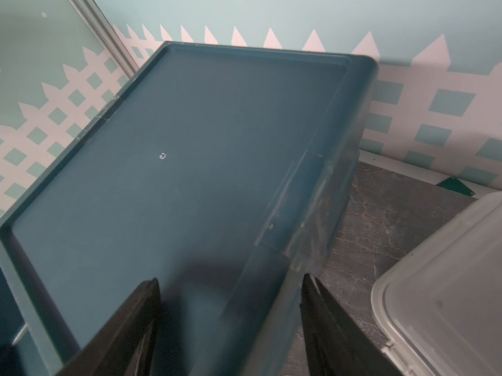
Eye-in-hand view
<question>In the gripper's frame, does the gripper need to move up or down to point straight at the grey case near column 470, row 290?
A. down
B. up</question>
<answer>A</answer>
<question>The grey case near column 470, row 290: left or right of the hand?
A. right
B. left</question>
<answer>A</answer>
